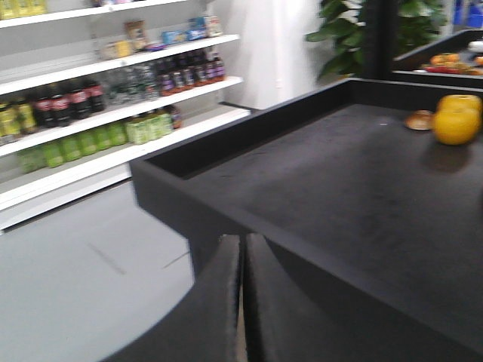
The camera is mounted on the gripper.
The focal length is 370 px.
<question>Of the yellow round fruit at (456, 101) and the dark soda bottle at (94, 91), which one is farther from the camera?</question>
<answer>dark soda bottle</answer>
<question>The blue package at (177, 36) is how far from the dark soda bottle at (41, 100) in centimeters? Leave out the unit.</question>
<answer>103.1</answer>
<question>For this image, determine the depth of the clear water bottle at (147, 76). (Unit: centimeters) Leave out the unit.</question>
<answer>245.9</answer>
